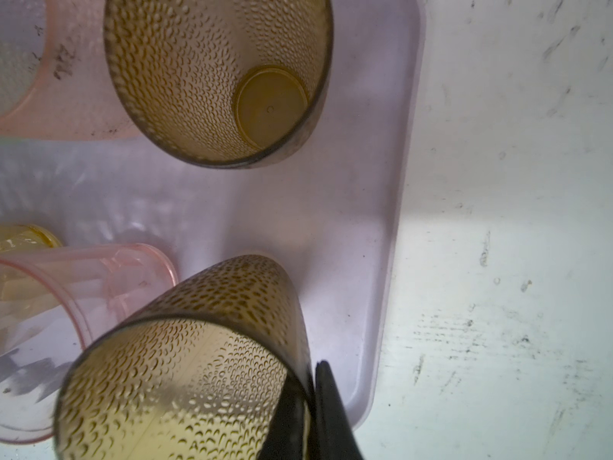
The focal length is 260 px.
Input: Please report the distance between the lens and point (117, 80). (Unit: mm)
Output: The camera is 84 millimeters from point (117, 80).
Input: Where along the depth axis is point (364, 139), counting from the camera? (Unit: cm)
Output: 15.2 centimeters from the camera.
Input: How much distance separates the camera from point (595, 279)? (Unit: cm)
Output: Close to 15.6 centimeters.
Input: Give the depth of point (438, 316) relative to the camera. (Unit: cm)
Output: Roughly 16.8 centimeters from the viewpoint.
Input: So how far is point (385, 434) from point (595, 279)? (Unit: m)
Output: Estimated: 0.164 meters.
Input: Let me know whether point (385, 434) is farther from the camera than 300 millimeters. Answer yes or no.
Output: No.
